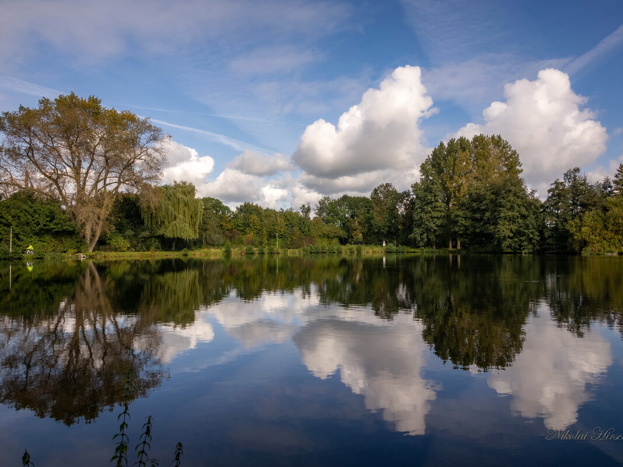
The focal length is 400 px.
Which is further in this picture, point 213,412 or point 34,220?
point 34,220

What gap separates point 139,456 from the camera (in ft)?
12.1

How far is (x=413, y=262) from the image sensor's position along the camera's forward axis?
3547 cm

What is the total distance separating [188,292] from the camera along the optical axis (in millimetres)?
15253

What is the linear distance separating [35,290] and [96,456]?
1379 centimetres

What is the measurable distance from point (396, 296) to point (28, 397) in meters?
11.1

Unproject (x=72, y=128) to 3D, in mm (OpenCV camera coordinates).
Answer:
(-20459, -8945, 33978)

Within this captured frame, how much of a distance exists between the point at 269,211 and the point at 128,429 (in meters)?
73.5

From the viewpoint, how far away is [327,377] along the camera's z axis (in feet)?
19.4

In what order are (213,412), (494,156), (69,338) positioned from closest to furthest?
(213,412) → (69,338) → (494,156)

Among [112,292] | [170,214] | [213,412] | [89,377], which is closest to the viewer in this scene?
[213,412]

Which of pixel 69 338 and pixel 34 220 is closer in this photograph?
pixel 69 338

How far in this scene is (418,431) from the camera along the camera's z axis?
4.30 metres

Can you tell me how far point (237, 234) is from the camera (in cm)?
6789

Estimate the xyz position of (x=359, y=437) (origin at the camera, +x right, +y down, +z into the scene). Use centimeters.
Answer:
(50, 210, 415)

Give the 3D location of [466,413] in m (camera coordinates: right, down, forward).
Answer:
(1.79, 2.08, 4.69)

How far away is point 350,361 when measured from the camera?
21.8 ft

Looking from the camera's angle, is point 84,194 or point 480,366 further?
point 84,194

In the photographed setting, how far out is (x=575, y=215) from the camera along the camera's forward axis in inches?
1957

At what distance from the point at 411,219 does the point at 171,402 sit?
209 ft

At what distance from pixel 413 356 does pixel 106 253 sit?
41.0m

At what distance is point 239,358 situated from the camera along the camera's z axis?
22.6 ft

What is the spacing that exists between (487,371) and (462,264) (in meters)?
27.5
